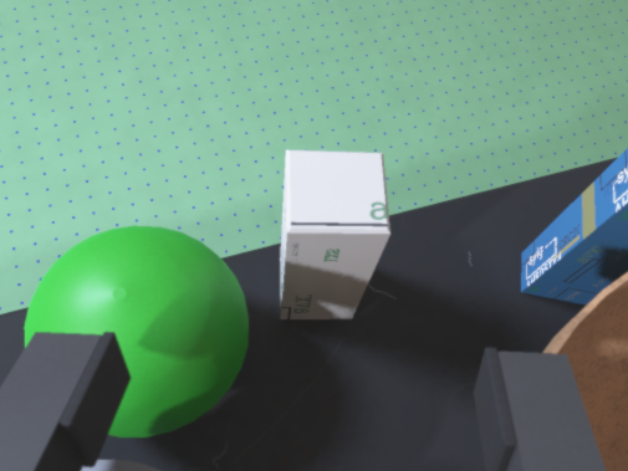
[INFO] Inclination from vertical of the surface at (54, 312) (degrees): 54
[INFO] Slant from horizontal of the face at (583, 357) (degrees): 58
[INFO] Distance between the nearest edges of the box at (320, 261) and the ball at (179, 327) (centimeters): 1.1
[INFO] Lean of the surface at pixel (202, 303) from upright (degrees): 53
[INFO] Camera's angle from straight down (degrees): 26
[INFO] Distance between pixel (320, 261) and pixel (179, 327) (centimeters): 3.8
